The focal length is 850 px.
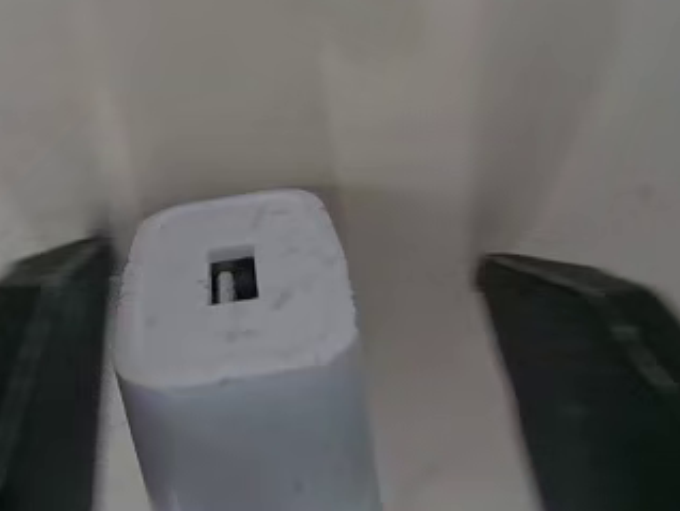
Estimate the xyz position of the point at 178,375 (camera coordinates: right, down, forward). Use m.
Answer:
(-0.016, 0.011, 0.081)

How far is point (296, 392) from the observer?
0.083m

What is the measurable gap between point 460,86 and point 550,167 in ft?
0.054

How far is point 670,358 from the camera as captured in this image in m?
0.078

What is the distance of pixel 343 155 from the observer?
0.105 m

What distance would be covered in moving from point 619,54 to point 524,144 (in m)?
0.015

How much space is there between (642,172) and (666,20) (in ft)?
0.064

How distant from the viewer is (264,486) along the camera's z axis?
87 millimetres

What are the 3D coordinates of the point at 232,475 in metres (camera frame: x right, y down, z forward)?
(-0.011, 0.022, 0.086)

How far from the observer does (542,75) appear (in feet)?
0.338

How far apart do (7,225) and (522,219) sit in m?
0.066

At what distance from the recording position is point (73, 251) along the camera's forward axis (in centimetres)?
9.9

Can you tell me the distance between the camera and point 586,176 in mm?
111

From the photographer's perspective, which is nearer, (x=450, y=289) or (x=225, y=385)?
(x=225, y=385)

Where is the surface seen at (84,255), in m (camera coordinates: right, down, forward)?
(-0.029, 0.000, 0.095)

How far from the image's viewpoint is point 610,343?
0.264 ft

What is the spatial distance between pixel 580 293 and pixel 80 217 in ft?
0.194

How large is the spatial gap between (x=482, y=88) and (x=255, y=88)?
2.7 centimetres

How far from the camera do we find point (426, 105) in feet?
0.338
